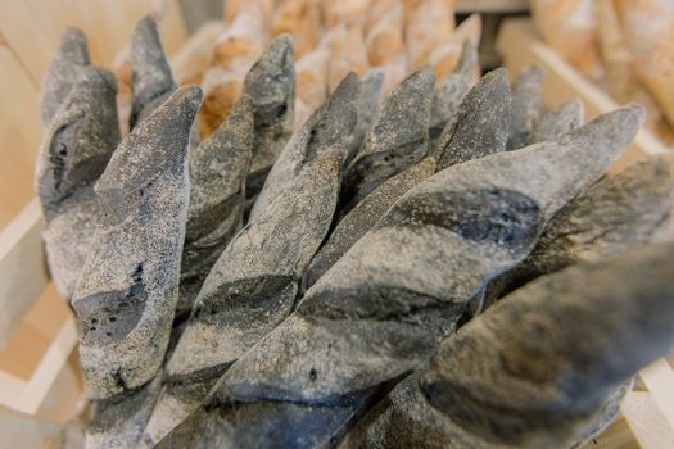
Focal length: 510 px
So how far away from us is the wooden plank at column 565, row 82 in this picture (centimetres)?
About 57.3 centimetres from the camera.
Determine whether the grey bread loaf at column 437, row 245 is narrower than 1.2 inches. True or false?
False
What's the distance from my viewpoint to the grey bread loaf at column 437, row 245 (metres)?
It's roughly 0.263 metres from the lens.
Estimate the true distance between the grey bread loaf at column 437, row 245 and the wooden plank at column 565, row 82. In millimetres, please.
Somewhere around 410 millimetres.
